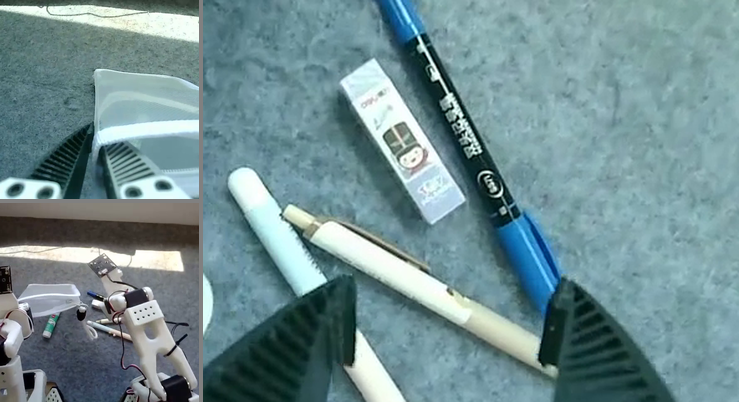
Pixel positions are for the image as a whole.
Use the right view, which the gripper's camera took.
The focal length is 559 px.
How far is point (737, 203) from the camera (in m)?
0.226
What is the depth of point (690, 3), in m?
0.222
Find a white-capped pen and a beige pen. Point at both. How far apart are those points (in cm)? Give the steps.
White-capped pen: pixel (276, 234), depth ≈ 20.2 cm
Beige pen: pixel (408, 281), depth ≈ 20.6 cm
Difference across the image ≈ 5.1 cm
Depth difference = 20.6 - 20.2 = 0.4 cm
Total distance = sqrt(difference across the image^2 + depth difference^2) = sqrt(5.1^2 + 0.4^2) = 5.1 cm
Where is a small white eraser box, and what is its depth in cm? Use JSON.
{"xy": [400, 142], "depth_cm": 19.8}
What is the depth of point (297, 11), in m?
0.208
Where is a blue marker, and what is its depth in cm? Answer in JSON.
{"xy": [463, 142], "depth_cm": 20.5}
